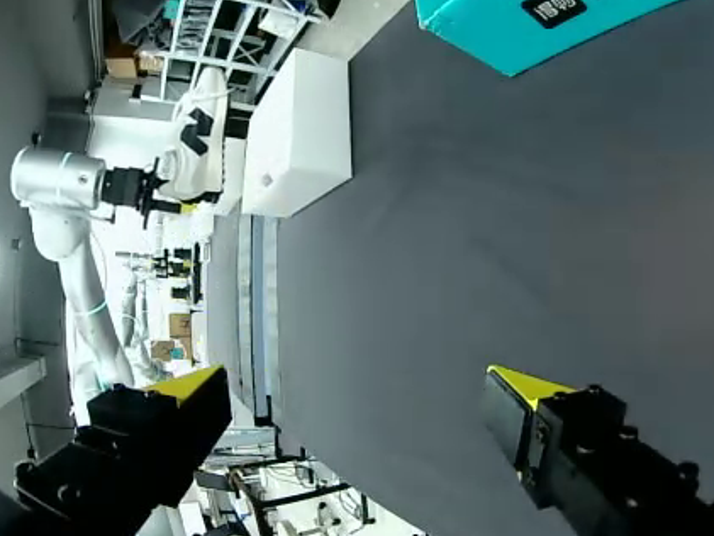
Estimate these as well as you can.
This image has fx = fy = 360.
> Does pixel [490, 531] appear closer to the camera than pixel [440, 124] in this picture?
yes
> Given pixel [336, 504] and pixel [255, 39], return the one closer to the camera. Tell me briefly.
Comparing how far pixel [336, 504] and pixel [255, 39] are from the camera, the nearer is pixel [336, 504].
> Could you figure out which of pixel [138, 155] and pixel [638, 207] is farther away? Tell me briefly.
Given pixel [138, 155] and pixel [638, 207], the farther one from the lens is pixel [138, 155].
